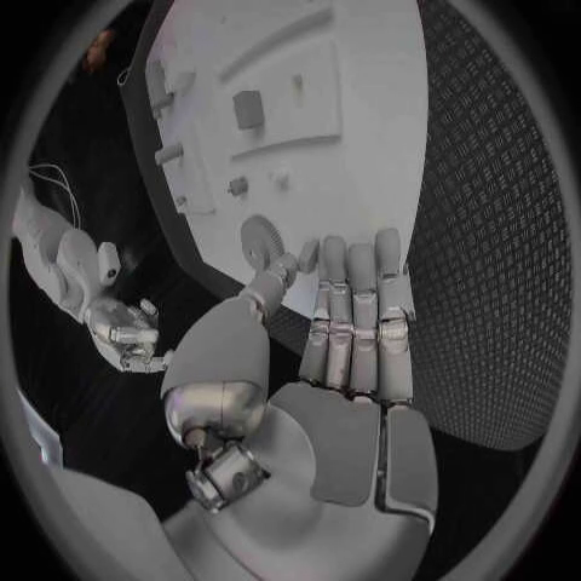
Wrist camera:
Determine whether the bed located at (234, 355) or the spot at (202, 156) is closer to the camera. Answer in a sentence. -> I'd need a view that shows the bed, and this one doesn't.
What is the true 3D distance from the task board located at (303, 134) to the spot at (309, 223)? Tell me briefly. -> Roughly 0.059 m.
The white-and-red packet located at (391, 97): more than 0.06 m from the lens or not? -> There isn't a white-and-red packet in this view.
From this vantage point, how far off is the round toothed gear? Tell me briefly. -> Approximately 0.160 m.
